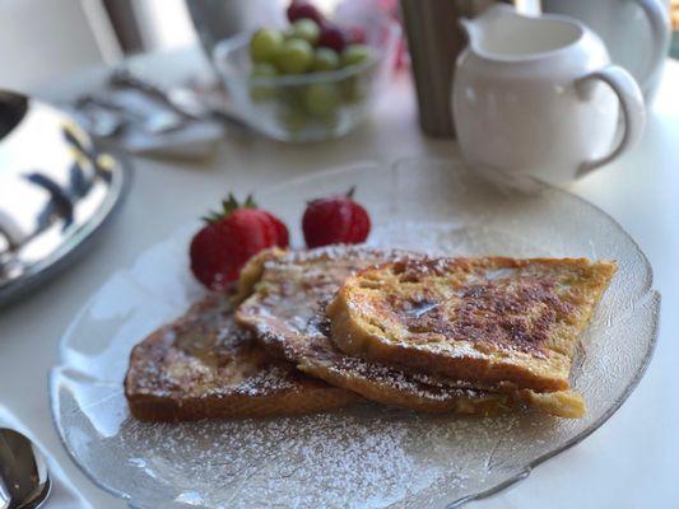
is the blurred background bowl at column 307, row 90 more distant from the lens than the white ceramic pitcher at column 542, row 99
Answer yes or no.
Yes.
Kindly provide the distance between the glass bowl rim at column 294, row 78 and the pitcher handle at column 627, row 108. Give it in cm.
They're about 20.9 cm apart.
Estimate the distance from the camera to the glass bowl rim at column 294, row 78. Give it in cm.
About 68.0 cm.
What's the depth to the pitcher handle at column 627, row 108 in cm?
Somewhere near 56.2 cm.
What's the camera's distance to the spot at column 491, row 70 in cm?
57.7 cm, roughly.
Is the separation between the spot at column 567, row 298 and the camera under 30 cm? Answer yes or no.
No.
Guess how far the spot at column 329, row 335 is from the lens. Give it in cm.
Somewhere near 50.8 cm.
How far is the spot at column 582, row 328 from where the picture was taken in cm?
The spot at column 582, row 328 sits about 49.1 cm away.
